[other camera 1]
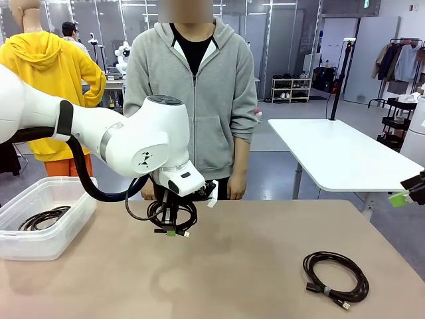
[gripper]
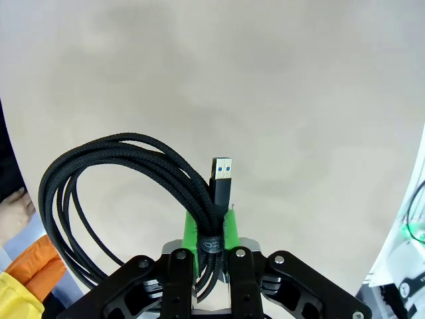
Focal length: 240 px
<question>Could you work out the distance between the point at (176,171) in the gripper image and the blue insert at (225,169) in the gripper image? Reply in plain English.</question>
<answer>Roughly 1 inch in a straight line.</answer>
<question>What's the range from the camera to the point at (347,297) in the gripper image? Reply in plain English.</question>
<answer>That's 3 inches.</answer>
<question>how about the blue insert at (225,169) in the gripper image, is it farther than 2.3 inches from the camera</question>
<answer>yes</answer>
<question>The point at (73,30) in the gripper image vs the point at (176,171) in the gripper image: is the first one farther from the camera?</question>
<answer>yes</answer>
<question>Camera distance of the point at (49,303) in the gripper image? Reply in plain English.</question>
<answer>It's about 84 inches away.</answer>
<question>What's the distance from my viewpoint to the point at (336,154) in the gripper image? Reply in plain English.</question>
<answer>It's 9 inches away.</answer>
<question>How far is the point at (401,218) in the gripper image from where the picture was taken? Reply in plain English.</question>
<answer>Roughly 17 inches from the viewpoint.</answer>
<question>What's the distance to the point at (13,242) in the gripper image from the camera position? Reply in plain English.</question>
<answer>I'd estimate 65 inches.</answer>
